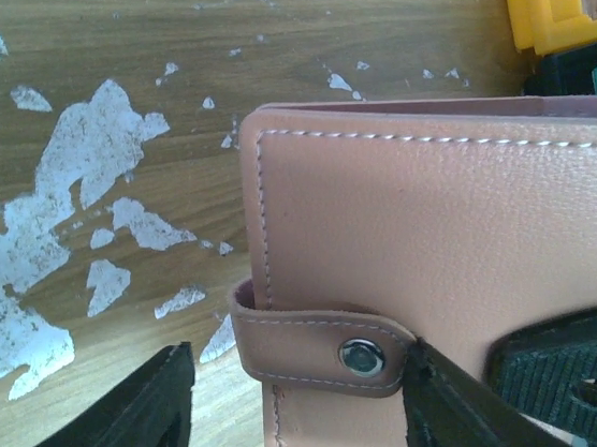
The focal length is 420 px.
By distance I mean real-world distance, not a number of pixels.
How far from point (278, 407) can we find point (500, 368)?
52 mm

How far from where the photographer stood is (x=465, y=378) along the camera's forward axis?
0.073 meters

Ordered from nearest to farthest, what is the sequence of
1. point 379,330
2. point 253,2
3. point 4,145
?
point 379,330 → point 4,145 → point 253,2

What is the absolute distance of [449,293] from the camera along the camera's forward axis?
0.272 ft

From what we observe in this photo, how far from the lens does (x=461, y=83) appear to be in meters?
0.252

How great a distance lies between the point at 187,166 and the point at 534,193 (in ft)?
0.383

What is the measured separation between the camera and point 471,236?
7.8 cm

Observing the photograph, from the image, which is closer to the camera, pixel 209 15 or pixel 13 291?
pixel 13 291

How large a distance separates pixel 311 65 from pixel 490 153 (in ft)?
0.437

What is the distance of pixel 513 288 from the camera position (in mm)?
82

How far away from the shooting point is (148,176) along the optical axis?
147 mm

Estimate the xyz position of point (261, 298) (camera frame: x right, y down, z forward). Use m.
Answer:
(-0.008, 0.016, 0.091)

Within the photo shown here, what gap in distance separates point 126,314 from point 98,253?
2.3 cm

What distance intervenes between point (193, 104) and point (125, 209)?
0.047 meters

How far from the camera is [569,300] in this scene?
82 millimetres

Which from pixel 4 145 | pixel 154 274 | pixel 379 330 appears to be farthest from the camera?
pixel 154 274

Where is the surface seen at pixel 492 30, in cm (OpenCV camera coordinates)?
(12.6, -12.5, 27.2)

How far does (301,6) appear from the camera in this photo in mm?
185

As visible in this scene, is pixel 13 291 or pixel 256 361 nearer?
pixel 256 361

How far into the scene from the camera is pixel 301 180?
0.080m

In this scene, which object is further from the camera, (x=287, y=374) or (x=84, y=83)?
(x=84, y=83)

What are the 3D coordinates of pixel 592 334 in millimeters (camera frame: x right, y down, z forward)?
(57, 22, 82)

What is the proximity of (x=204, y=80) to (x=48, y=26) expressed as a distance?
5.3cm
